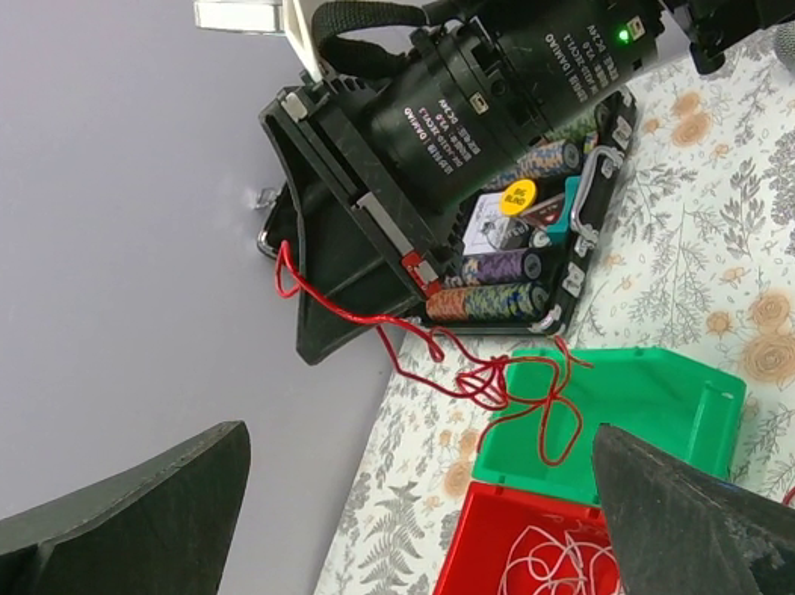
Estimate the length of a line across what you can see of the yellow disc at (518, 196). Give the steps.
Actual size ≈ 4.9 cm
Endpoints: (501, 209), (535, 184)
Size in the image = √((535 - 501)² + (209 - 184)²) = 42 px
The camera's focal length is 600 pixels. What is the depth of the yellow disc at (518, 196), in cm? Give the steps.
Depth = focal length × actual size / size in the image = 600 × 4.9 / 42 = 70.0 cm
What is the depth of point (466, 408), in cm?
65.7
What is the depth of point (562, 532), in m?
0.487
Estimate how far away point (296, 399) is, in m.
0.705
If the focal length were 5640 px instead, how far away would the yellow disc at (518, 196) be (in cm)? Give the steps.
Depth = focal length × actual size / size in the image = 5640 × 4.9 / 42 = 658.0 cm
